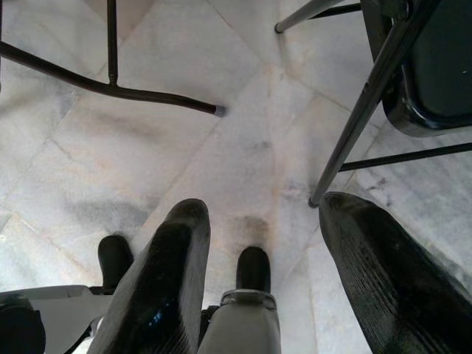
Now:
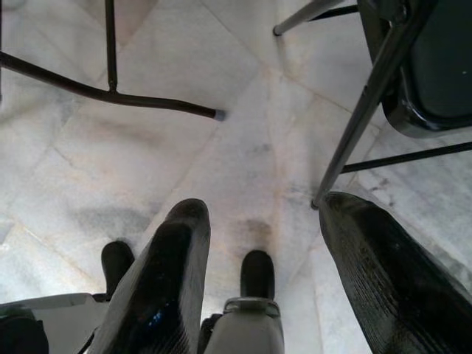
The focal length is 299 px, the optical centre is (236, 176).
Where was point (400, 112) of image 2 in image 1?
[399, 110]
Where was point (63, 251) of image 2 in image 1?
[59, 244]
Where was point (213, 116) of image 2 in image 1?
[213, 111]
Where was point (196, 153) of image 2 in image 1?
[195, 149]
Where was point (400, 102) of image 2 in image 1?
[400, 100]
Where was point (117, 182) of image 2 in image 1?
[115, 176]
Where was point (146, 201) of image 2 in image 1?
[144, 196]
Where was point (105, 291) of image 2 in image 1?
[101, 284]
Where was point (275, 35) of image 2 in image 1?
[277, 32]
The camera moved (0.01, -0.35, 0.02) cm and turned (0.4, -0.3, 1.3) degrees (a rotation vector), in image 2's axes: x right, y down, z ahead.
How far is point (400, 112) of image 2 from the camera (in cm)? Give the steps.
Same point in image 1: (399, 110)
Lens distortion: small
Corrected for the turn = (399, 110) rotated by (-0.4, 0.3, -1.3) degrees = (399, 108)
Parallax in y = 108 - 112 = -4 px, too small to triangulate
Depth by eye: about 29.6 cm
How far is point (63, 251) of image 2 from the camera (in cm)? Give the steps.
Same point in image 1: (59, 244)
Lens distortion: small
Corrected for the turn = (59, 244) rotated by (-0.4, 0.3, -1.3) degrees = (62, 250)
Parallax in x = 62 - 63 = -1 px, too small to triangulate
Depth by eye: about 67.9 cm
